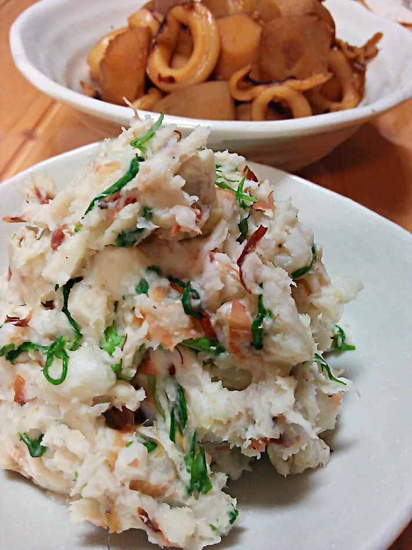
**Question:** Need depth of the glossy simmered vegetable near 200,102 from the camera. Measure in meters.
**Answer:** Roughly 0.37 meters

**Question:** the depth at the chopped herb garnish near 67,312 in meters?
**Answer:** Roughly 0.26 meters

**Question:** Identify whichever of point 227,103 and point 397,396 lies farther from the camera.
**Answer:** Point 227,103

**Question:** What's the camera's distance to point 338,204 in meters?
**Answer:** Roughly 0.32 meters

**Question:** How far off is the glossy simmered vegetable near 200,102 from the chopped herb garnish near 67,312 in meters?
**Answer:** Roughly 0.15 meters

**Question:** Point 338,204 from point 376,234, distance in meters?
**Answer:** Roughly 0.02 meters

